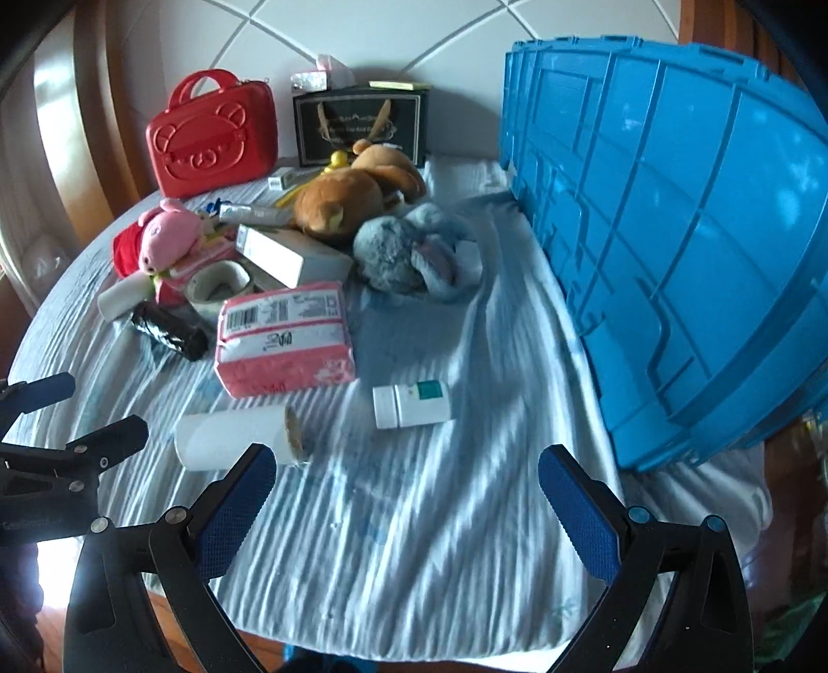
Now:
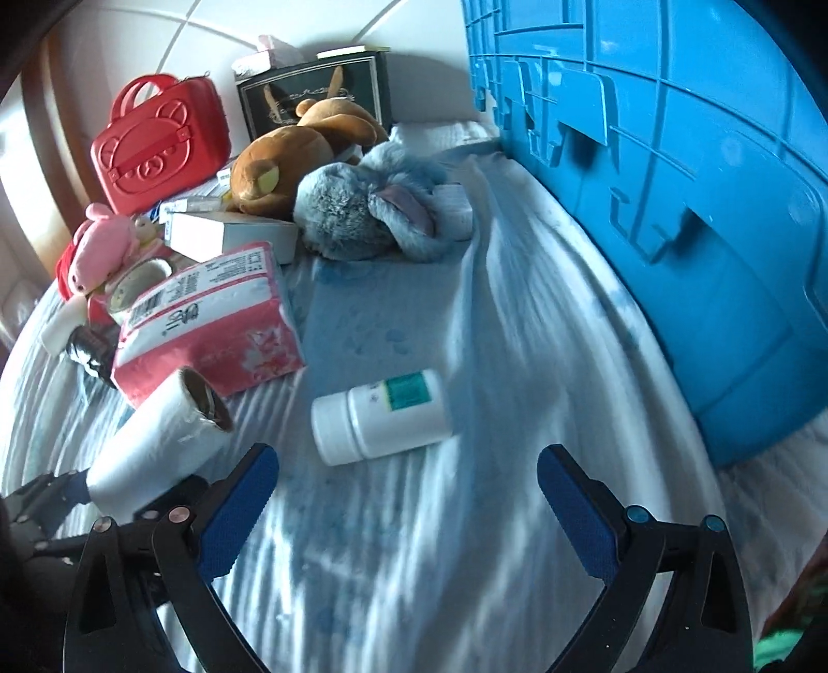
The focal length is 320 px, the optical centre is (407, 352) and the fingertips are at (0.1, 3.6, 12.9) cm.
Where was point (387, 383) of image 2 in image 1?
[418, 384]
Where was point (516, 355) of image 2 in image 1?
[496, 376]
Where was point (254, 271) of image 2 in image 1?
[332, 315]
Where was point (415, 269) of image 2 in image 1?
[436, 307]
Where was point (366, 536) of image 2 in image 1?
[393, 474]
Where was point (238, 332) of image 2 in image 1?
[318, 358]
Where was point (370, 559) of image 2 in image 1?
[394, 488]
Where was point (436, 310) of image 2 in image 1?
[447, 340]
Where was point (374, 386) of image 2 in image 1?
[410, 385]
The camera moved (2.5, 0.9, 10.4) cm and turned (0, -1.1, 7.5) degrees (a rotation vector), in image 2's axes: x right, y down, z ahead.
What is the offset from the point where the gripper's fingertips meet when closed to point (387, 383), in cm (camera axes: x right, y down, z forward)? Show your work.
Same point in image 1: (418, 384)
Lens distortion: small
Without the rotation = (418, 384) rotated by (0, 1.1, -7.5) degrees = (428, 382)
Parallax in x = 428 − 387 = 41 px
Pixels from centre = 428 − 407 = 21 px
Depth = (focal length × move right − pixels from centre × move ahead) ÷ parallax = (320 × 2.5 − 21 × 10.4) ÷ 41 = (800 − 218.4) ÷ 41 = 581.6 ÷ 41 = 14.2 cm
Right of the camera = (x − centre x) × depth ÷ focal length = (387 − 407) × 14.2 ÷ 320 = -0.9 cm
Down from the camera = (y − centre y) × depth ÷ focal length = (383 − 352) × 14.2 ÷ 320 = 1.4 cm
Offset = (right, down, depth) − fingertips = (-0.9, 1.4, 14.2) − (0.1, 3.6, 12.9) = (-1.0, -2.2, 1.3) cm
Between the fingers? no
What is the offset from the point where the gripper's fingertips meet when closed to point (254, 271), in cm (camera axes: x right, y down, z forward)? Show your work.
Same point in image 1: (332, 315)
Lens distortion: too large to triangulate
Depth by eye ≈ 16.2 cm
Right of the camera ≈ -8.6 cm
Down from the camera ≈ -4.6 cm
Offset = (right, down, depth) − fingertips = (-8.6, -4.6, 16.2) − (0.1, 3.6, 12.9) = (-8.7, -8.2, 3.3) cm
Between the fingers? no
